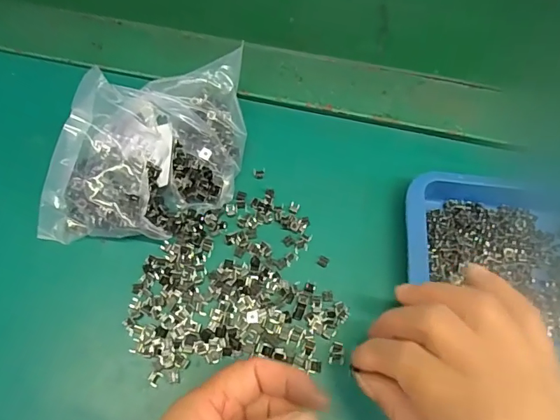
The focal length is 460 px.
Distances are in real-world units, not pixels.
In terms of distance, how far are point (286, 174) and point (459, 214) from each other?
0.13 m

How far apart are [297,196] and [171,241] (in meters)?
0.10

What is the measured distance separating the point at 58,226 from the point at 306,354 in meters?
0.18

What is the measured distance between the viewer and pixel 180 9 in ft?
3.52

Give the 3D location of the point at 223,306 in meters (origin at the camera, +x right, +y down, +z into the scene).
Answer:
(-0.036, 0.062, 0.294)

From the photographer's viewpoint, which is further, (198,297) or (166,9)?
(166,9)

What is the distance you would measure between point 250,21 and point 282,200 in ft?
3.15

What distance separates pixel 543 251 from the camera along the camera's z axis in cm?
33.1

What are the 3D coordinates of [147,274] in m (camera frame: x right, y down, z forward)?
(-0.088, 0.043, 0.298)

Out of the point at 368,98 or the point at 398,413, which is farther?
the point at 368,98

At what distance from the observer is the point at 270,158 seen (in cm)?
34.4

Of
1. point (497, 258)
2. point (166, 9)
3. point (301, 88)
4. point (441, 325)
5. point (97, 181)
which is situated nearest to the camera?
point (441, 325)

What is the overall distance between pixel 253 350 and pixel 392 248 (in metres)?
0.12

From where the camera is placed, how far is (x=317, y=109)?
36.3cm

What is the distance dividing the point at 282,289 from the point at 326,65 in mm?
189

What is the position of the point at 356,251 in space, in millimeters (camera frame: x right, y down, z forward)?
(53, 29, 325)

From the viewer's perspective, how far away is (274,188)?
333 millimetres

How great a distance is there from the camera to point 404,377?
0.21 m

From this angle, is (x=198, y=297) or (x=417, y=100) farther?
(x=417, y=100)

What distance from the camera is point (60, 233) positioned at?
0.983 feet

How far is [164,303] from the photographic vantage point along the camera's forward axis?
0.29 m

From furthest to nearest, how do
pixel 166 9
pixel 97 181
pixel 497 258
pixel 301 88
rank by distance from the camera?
pixel 166 9 > pixel 301 88 > pixel 497 258 > pixel 97 181

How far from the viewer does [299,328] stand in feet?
0.97
